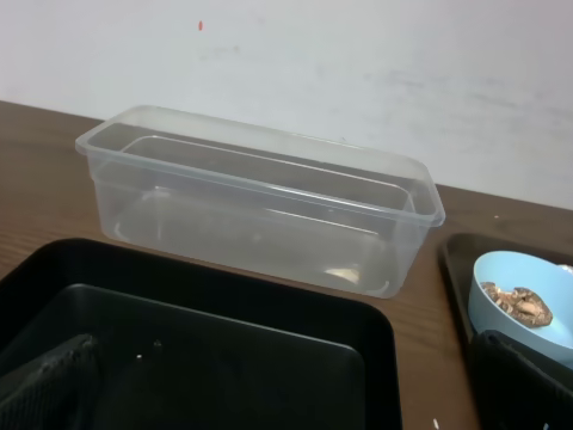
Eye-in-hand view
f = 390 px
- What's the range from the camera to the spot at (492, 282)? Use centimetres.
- 37.2 cm
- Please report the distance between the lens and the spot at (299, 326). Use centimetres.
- 31.1 cm
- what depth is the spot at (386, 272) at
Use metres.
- 0.352 m
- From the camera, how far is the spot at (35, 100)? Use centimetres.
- 63.7 cm
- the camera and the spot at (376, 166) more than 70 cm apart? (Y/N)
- N
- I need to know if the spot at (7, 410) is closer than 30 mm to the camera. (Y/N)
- N
